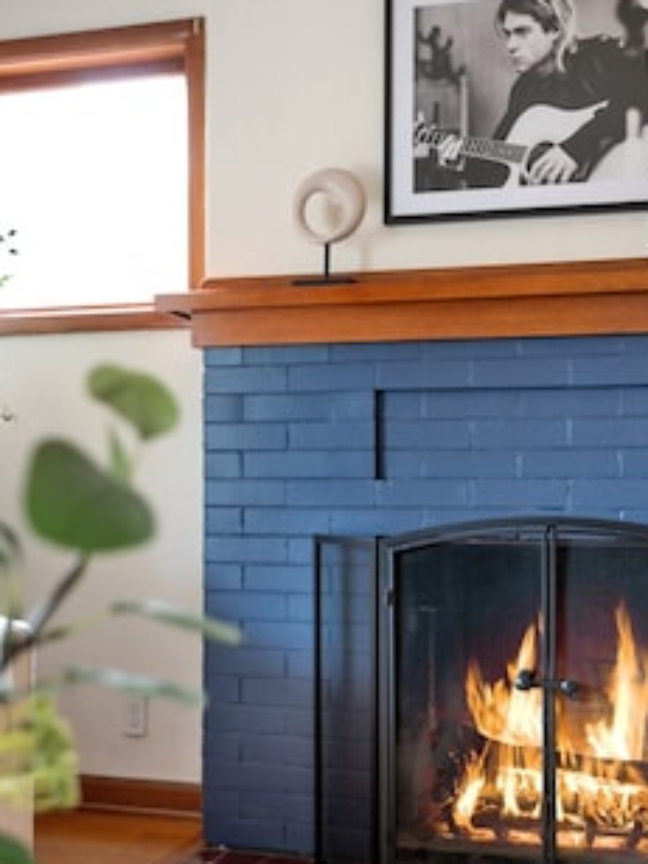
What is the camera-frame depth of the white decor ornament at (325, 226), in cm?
262.5
